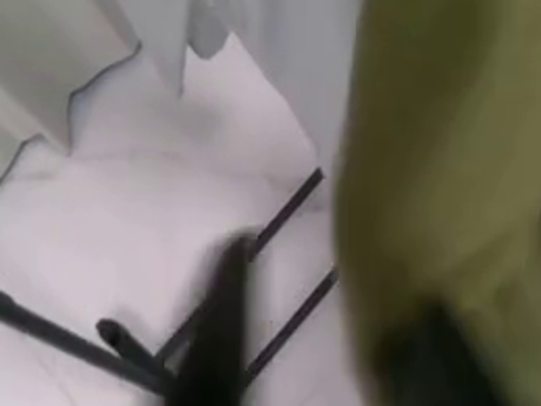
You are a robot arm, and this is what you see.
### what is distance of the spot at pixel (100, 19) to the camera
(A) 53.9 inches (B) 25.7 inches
(A)

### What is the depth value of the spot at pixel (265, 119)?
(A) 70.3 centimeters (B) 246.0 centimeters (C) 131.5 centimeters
(C)

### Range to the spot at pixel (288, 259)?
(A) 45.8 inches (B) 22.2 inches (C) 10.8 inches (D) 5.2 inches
(A)

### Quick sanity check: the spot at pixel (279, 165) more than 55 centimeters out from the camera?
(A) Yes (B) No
(A)

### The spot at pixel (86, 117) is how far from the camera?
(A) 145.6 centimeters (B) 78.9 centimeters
(A)

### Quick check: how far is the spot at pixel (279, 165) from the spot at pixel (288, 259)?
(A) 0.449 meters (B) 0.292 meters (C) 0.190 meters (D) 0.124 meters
(C)

